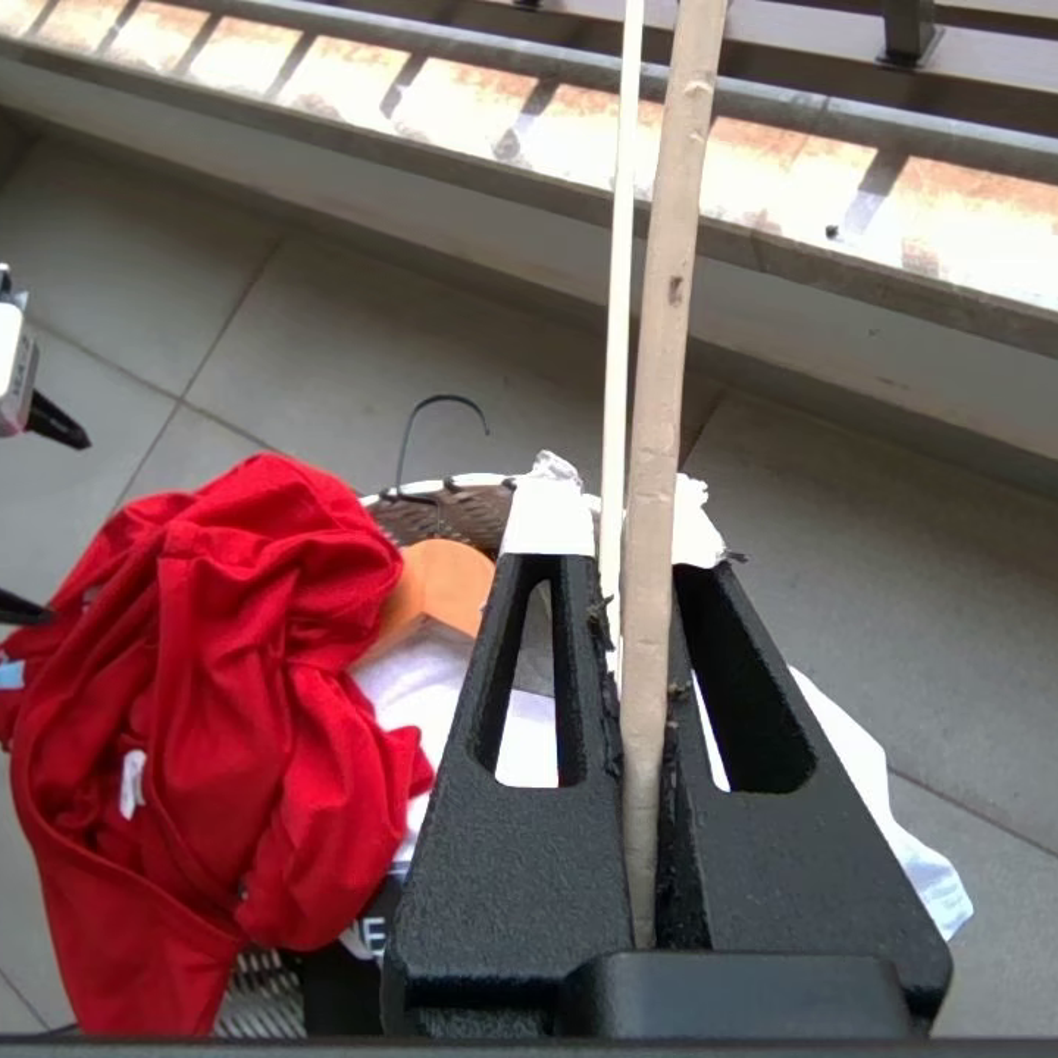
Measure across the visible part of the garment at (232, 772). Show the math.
True span ≈ 24.1 cm
Edge pixels: (153, 496), (282, 947)
Span in the image = √((282 − 153)² + (947 − 496)²) = 469 px
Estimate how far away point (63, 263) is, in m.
1.284
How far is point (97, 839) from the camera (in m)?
0.465
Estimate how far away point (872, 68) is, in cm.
50.9
